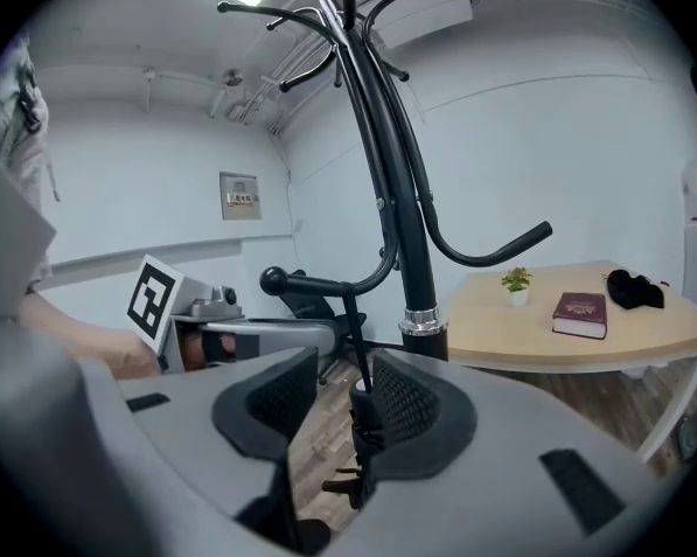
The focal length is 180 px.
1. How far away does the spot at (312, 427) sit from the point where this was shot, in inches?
38.9 in
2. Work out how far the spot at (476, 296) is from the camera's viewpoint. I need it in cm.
72.9 cm
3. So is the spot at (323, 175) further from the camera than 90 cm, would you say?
Yes
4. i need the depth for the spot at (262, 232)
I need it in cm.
184.2 cm
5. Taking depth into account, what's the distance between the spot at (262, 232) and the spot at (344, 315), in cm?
130.1 cm
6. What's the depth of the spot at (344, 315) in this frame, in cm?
176.9 cm
